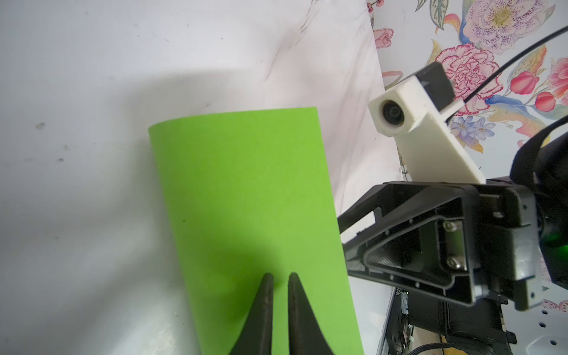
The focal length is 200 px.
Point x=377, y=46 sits 55.4 centimeters from the camera.
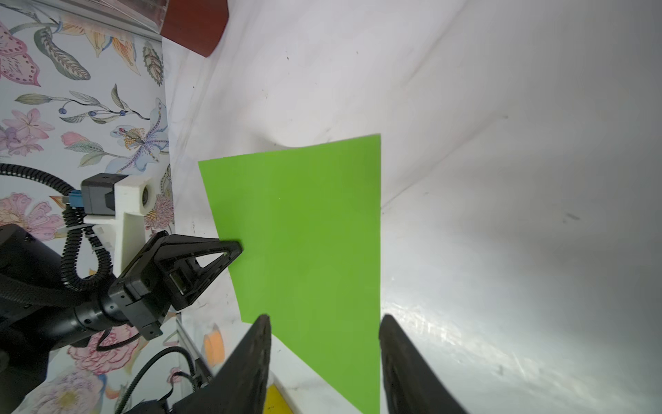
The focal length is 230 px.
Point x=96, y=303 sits 22.7 centimeters from the camera.
